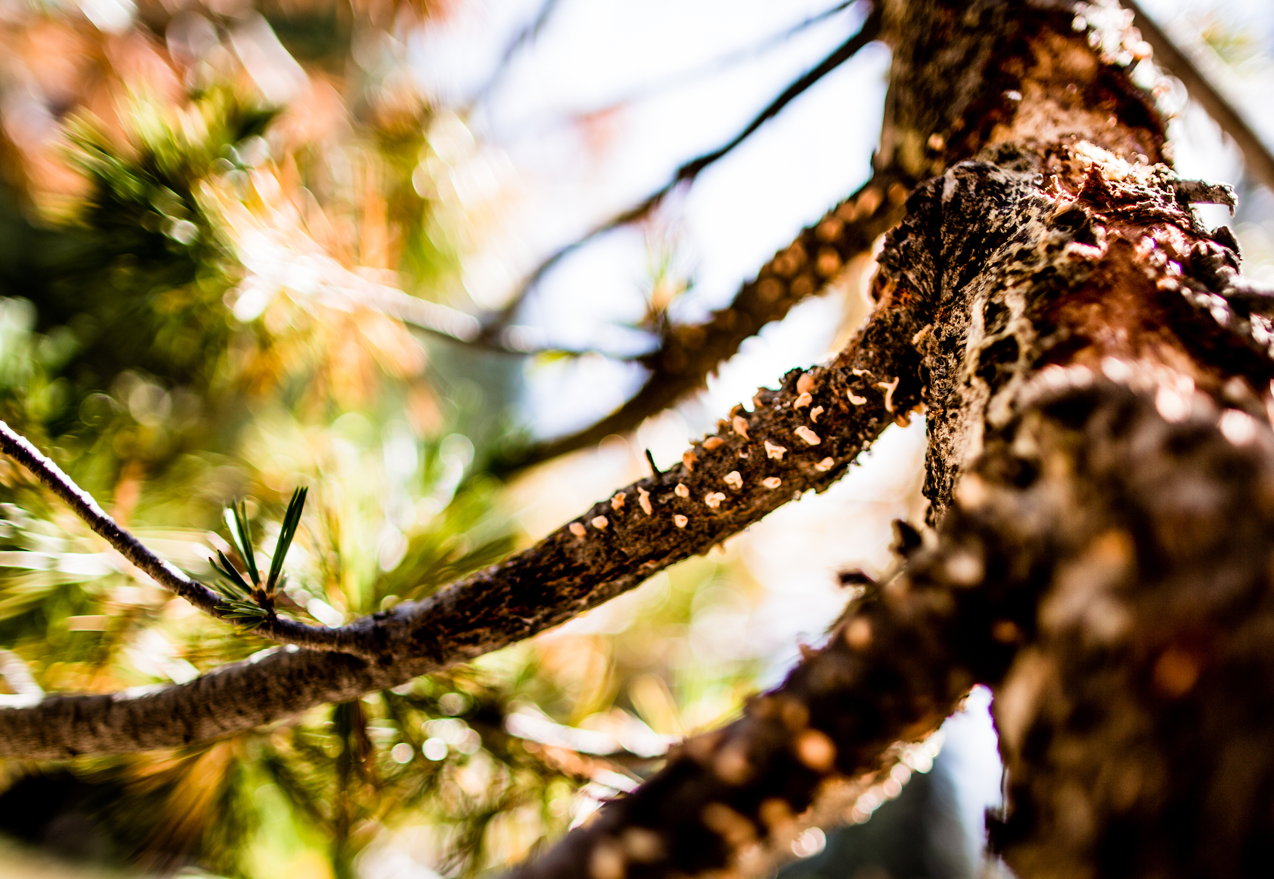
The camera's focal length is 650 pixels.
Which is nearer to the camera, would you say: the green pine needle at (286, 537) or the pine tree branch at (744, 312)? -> the green pine needle
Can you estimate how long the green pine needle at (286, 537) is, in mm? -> 27 millimeters
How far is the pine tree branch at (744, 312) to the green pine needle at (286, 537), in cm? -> 21.7 centimeters
